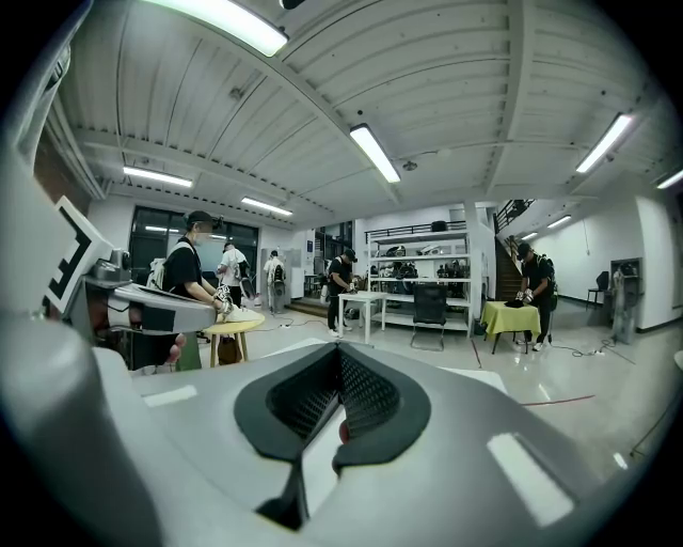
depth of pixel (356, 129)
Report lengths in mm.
The camera is 1313 millimetres from pixel (356, 129).
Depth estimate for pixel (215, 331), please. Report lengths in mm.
Somewhere near 886 millimetres.
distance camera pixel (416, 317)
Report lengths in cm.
219.4 centimetres, roughly.
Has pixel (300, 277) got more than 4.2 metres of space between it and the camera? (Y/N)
Y
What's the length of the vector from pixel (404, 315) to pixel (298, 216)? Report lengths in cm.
approx 413.0 centimetres
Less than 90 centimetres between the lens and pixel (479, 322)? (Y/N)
N
